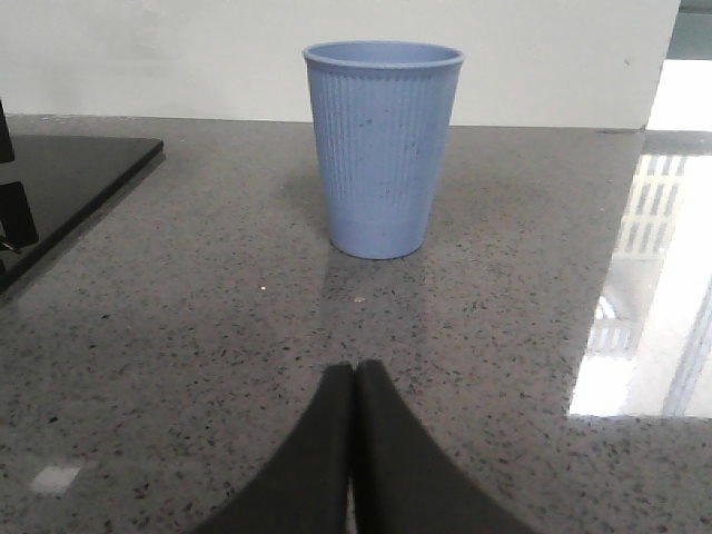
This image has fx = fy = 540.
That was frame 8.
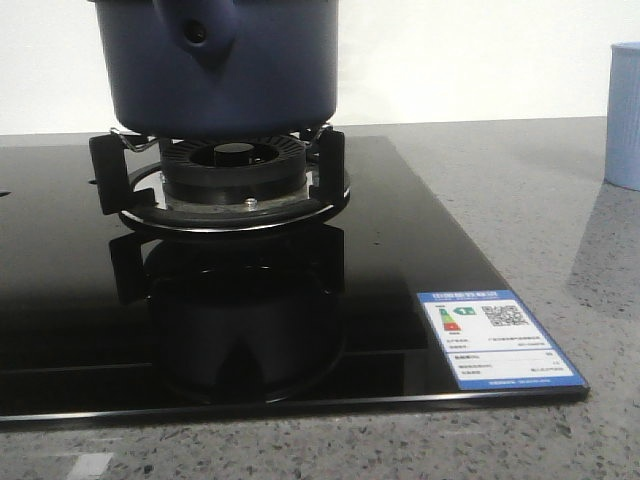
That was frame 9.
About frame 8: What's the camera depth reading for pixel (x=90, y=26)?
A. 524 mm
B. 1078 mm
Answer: A
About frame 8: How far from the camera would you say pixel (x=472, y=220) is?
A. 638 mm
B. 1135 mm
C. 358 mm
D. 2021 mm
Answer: C
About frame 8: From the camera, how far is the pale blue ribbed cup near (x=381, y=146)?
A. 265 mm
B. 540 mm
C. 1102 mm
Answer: A
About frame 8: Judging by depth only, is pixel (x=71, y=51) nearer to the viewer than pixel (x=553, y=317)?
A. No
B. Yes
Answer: A
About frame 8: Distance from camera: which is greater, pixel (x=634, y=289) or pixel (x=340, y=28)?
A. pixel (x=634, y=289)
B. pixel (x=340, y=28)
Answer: B
